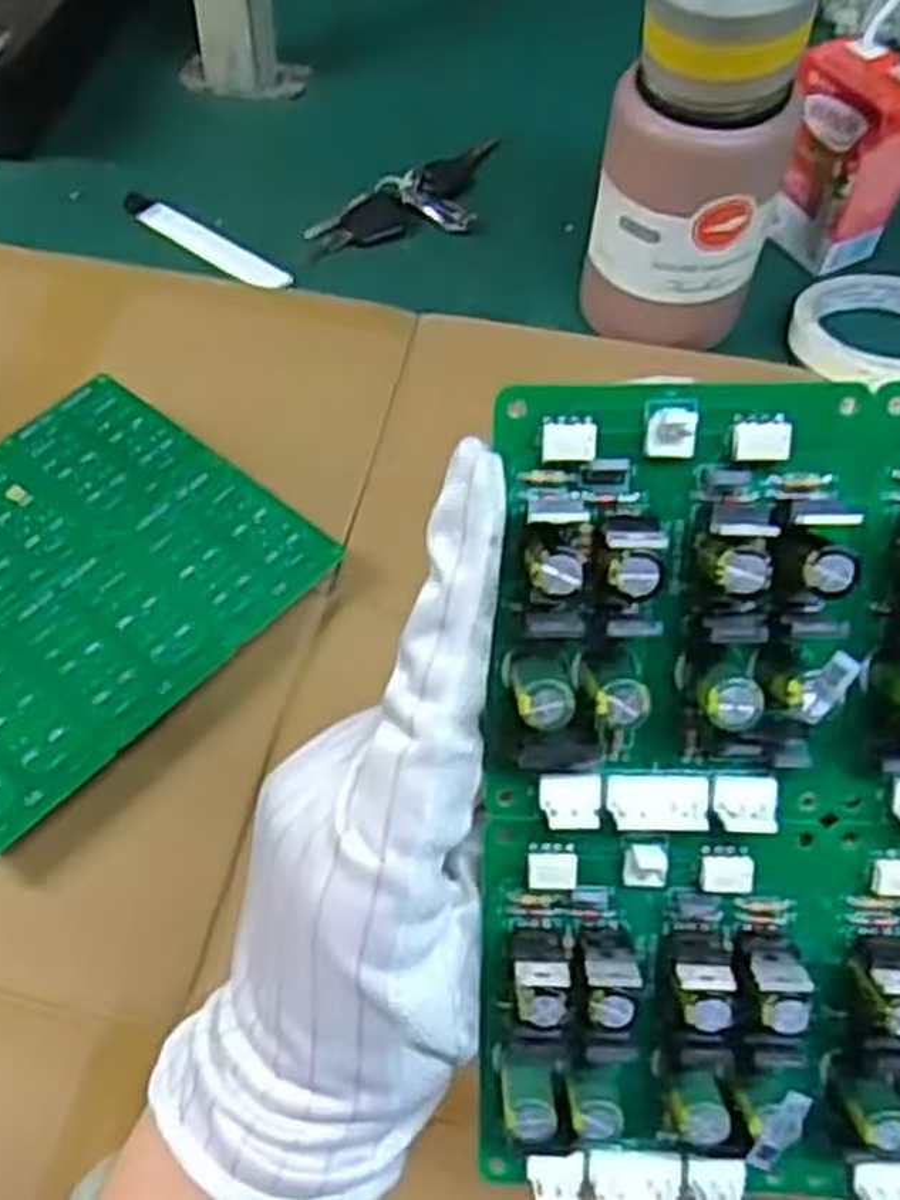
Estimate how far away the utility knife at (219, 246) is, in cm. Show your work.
Edges: (125, 196), (285, 289)
Actual size across the view ≈ 11.7 cm
Size in pixels = sqrt((285 - 125)^2 + (289 - 196)^2) = 185 px
Focal length ≈ 1120 px
Distance = focal length * actual size / size in pixels = 1120 * 11.7 / 185 = 70.8 cm
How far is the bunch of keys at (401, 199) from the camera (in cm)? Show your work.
Edges: (308, 260), (499, 143)
Actual size across the view ≈ 14.3 cm
Size in pixels = sqrt((499 - 308)^2 + (260 - 143)^2) = 224 px
Distance = focal length * actual size / size in pixels = 1120 * 14.3 / 224 = 71.5 cm
